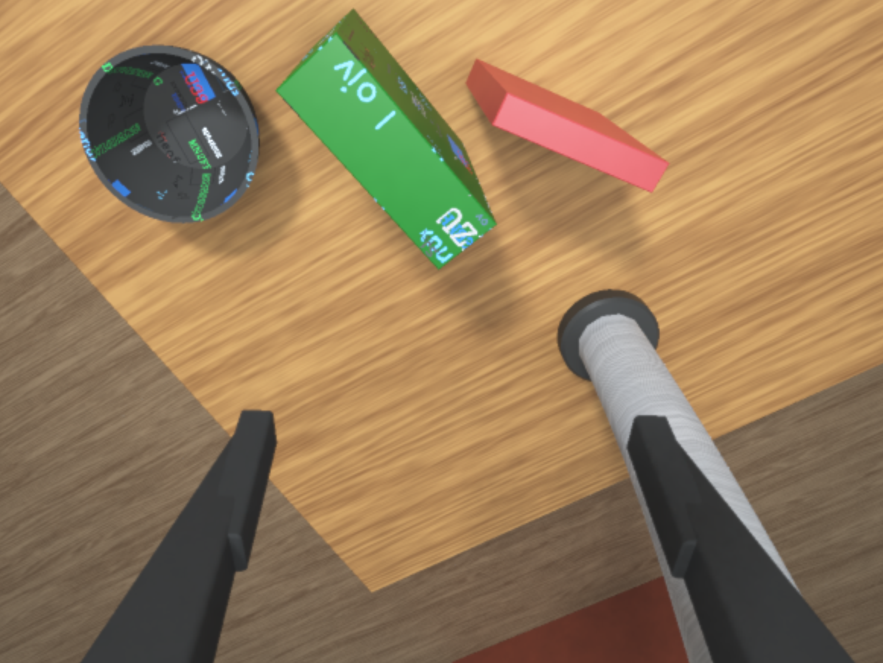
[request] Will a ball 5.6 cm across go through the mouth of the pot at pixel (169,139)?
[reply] Yes
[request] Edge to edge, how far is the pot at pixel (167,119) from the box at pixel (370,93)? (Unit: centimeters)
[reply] Around 4.6 cm
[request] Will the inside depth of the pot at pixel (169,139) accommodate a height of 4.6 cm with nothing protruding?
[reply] Yes
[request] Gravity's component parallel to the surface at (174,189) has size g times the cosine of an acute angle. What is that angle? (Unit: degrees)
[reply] Around 13 deg
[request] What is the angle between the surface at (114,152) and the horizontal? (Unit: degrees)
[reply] Around 79 deg
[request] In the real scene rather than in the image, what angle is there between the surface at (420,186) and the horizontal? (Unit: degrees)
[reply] Around 0 deg
